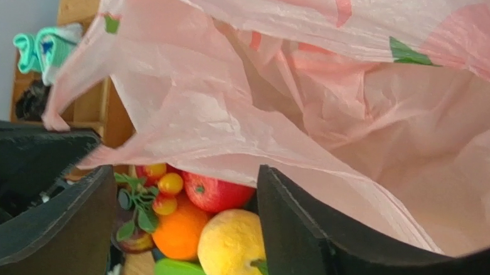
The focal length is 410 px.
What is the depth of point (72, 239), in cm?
10.5
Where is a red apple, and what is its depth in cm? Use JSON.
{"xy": [218, 195], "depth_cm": 40.2}
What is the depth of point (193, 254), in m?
0.43
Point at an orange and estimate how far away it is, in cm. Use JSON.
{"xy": [175, 236], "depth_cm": 42.9}
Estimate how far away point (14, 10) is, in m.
0.81
